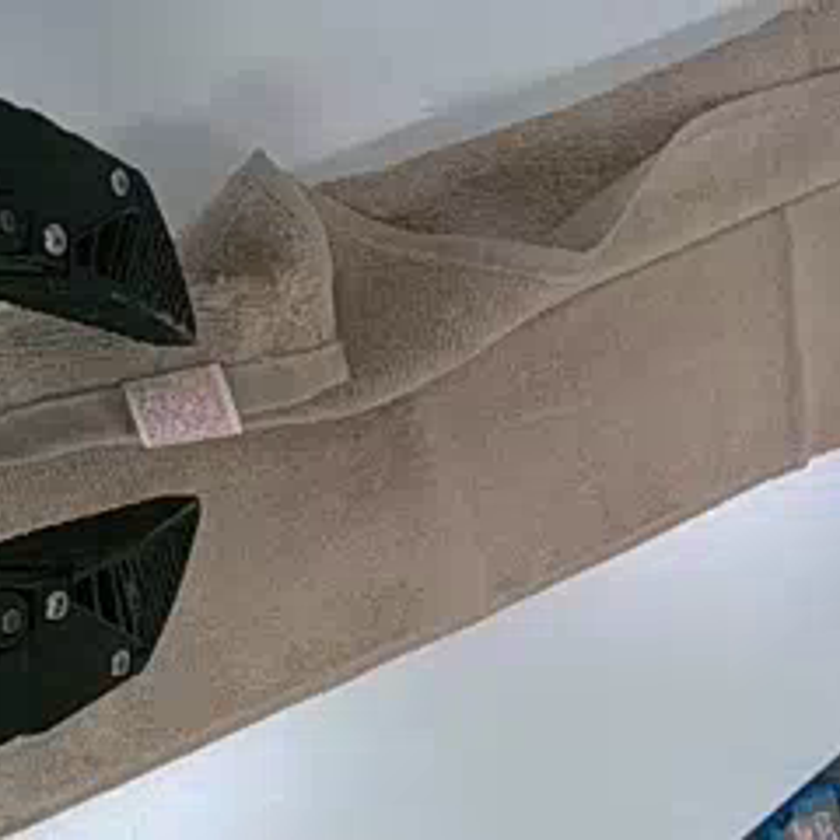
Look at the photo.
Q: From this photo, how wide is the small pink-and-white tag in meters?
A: roughly 0.030 m
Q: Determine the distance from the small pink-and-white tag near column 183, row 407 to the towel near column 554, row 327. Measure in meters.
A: I'd say 0.151 m.
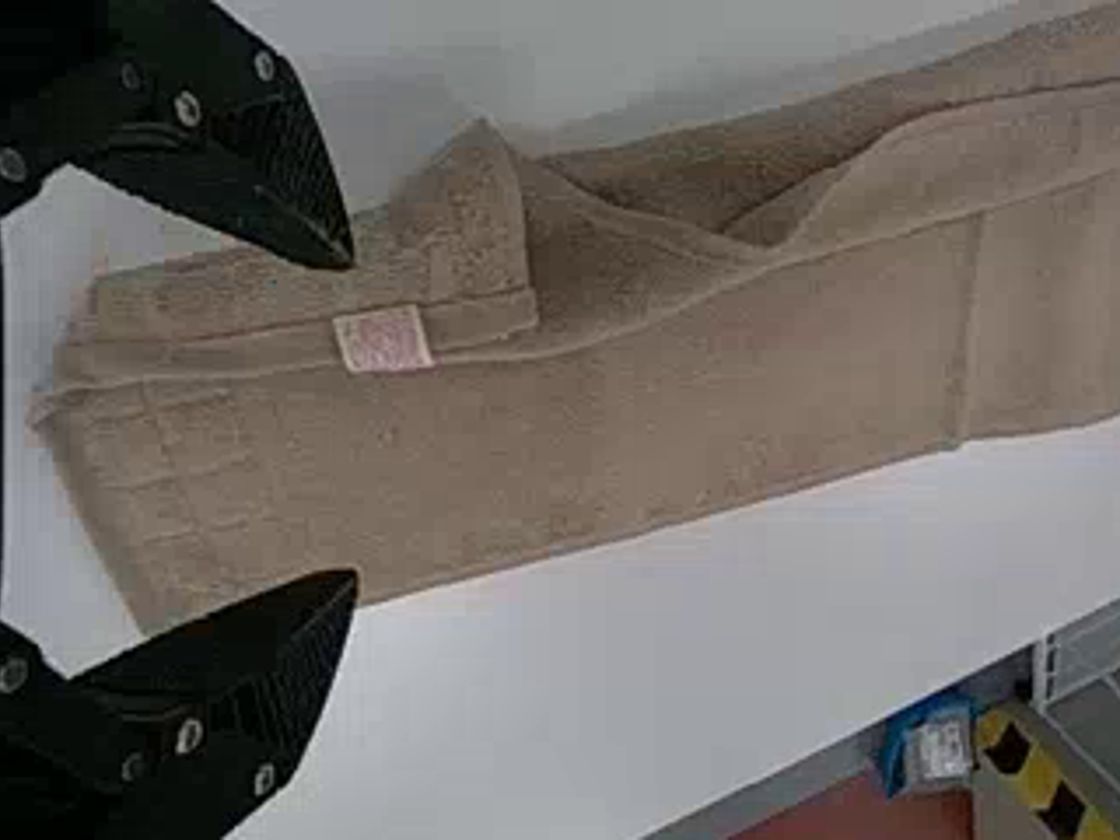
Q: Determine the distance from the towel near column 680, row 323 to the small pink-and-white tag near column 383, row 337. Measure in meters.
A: I'd say 0.128 m.
